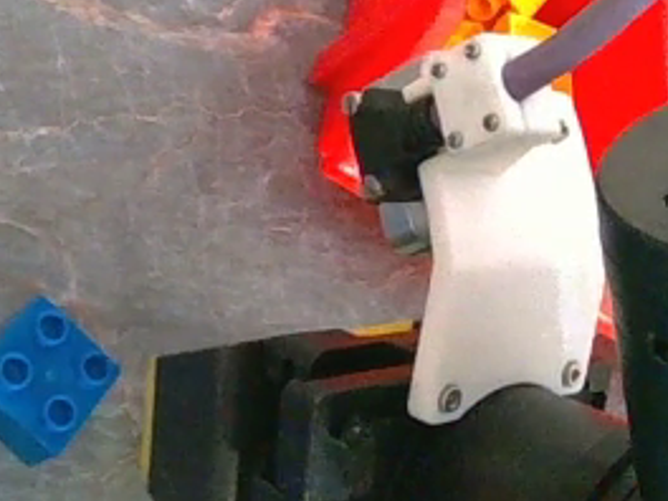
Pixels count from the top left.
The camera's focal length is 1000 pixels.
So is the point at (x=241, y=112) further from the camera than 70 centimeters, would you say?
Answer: Nope.
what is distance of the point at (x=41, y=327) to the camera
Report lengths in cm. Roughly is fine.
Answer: 26 centimeters.
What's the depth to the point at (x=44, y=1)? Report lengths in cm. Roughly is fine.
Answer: 32 centimeters.
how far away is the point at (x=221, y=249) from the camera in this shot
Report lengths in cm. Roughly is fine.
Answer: 33 centimeters.
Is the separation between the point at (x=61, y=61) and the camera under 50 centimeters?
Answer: Yep.
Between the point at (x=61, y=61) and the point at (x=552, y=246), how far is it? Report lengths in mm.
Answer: 177 millimeters.
